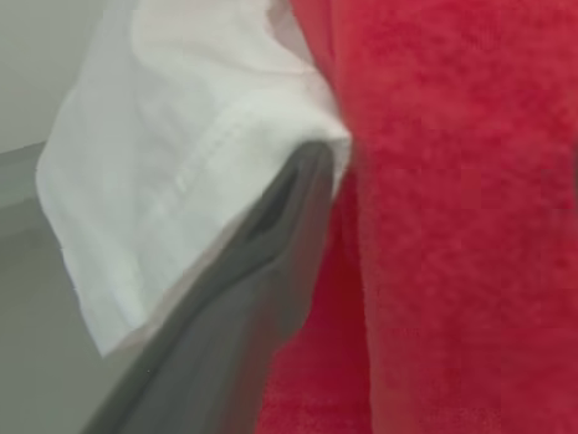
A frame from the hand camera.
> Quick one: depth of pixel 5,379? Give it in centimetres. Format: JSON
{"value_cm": 66.1}
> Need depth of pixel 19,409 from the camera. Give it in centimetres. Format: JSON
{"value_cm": 64.3}
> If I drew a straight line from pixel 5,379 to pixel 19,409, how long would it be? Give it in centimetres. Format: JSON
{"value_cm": 3.5}
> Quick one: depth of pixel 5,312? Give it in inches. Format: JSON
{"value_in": 28.2}
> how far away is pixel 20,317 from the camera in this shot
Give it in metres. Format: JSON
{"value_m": 0.714}
